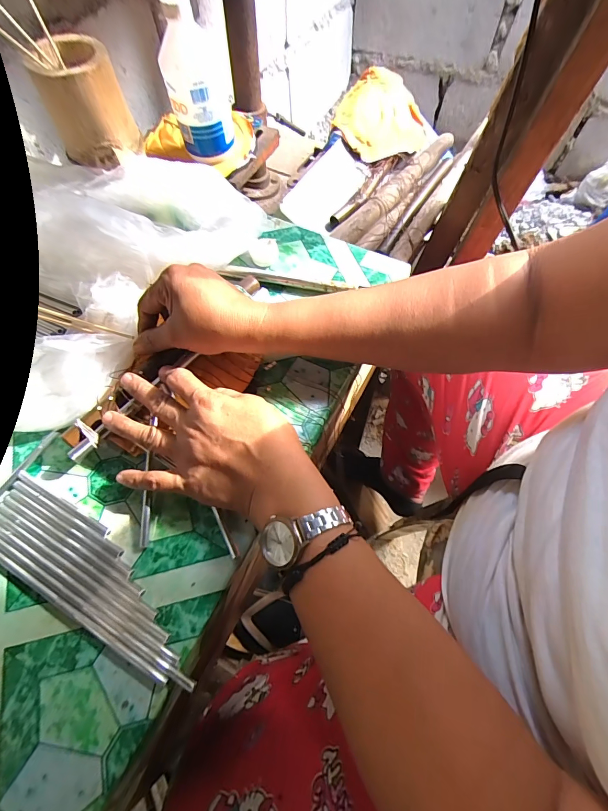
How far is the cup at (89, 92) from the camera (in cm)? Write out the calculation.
Edge pixels: (55, 36), (115, 166)
Actual span ≈ 15.1 cm
Apparent span = √((115 - 55)² + (166 - 36)²) = 143 px
Focal length ≈ 370 px
Depth = focal length × actual span / apparent span = 370 × 15.1 / 143 = 39.1 cm
